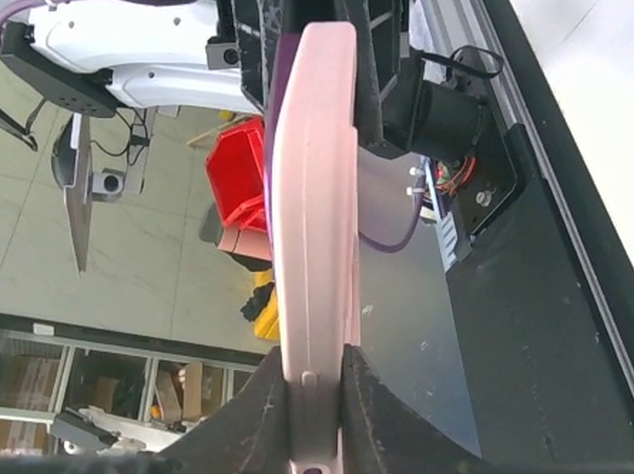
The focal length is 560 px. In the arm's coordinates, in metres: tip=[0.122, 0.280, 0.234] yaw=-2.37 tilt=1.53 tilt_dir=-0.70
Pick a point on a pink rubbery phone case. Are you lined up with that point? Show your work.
Pink rubbery phone case: pixel (315, 147)
Where the gripper would land if lowered straight down: right of the picture
Gap right in the picture ≈ 0.067 m (measured in the arm's xy plane; from this camera angle, the point appears left of the landing spot)
Gap up in the picture ≈ 0.000 m
Picture right, in the arm's axes = (cos(yaw), sin(yaw)) = (cos(-2.37), sin(-2.37)) = (-0.717, -0.697)
Picture up, in the arm's axes = (-sin(yaw), cos(yaw)) = (0.697, -0.717)
Move = gap right × picture right + gap up × picture up = 0.067 × (-0.717, -0.697) + 0.000 × (0.697, -0.717) = (-0.048, -0.047) m
New position = tip + move = (0.122, 0.280) + (-0.048, -0.047) = (0.074, 0.233) m
Distance to move = √((-0.048)² + (-0.047)²) = 0.067 m
Lined up (within 0.02 m)? 0.067 ≥ 0.02, so no
